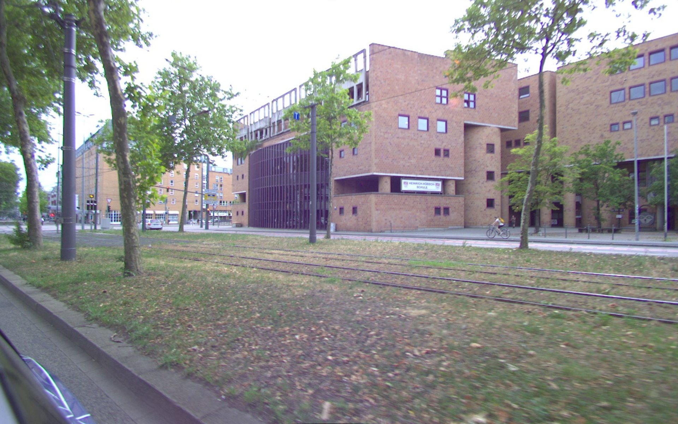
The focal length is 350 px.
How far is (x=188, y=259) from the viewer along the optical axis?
480 inches

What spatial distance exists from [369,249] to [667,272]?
9.50 m

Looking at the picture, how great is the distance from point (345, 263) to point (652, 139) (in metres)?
44.8

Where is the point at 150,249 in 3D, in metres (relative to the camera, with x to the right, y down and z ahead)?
(-8.76, 1.82, 16.82)

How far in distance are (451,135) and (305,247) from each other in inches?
1193

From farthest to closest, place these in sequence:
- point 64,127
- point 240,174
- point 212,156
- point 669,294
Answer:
point 240,174
point 212,156
point 64,127
point 669,294

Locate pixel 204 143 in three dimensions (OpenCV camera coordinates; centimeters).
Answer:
(-1202, -606, 3275)

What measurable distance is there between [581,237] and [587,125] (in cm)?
2337

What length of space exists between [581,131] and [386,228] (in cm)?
2800

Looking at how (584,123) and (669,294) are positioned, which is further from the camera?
(584,123)

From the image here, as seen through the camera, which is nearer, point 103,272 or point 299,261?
point 103,272

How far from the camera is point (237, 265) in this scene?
10.5m

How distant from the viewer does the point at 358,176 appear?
39214mm

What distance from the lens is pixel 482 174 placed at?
43.1 metres

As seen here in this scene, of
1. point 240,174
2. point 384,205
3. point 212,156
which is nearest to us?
point 212,156

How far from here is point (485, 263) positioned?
11.0 meters

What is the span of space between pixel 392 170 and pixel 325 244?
22559 millimetres

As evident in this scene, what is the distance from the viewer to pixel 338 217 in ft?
138

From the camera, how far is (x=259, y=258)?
12897 millimetres

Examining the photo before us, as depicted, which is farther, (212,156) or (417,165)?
(417,165)

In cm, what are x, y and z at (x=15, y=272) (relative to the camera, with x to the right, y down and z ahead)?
(-759, 144, 840)

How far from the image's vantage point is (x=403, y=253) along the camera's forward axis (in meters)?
13.6

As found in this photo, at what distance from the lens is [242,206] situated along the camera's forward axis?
212 ft
